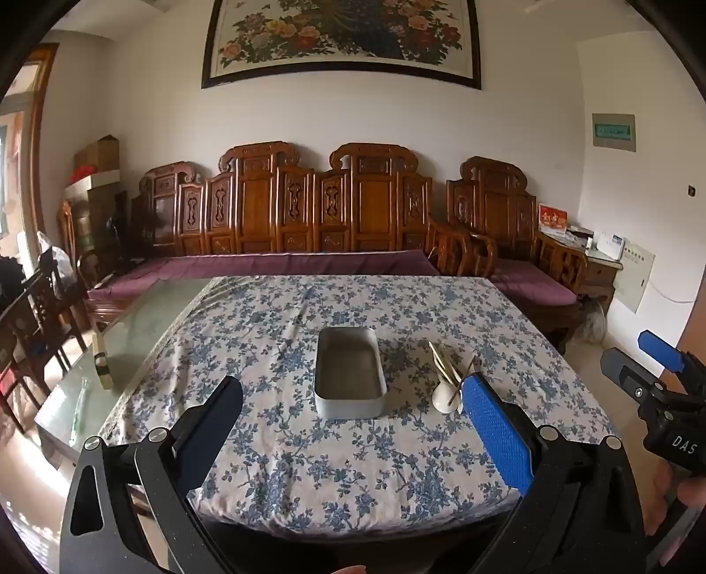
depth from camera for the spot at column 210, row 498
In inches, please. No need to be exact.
About 11 inches
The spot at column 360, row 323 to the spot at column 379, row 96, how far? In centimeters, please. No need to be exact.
About 142 centimeters
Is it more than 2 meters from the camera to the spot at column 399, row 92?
No
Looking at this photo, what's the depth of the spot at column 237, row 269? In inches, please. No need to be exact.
About 51 inches
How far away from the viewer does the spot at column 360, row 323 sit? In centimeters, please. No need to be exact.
About 70 centimeters
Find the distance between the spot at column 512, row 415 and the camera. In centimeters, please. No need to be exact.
About 8 centimeters
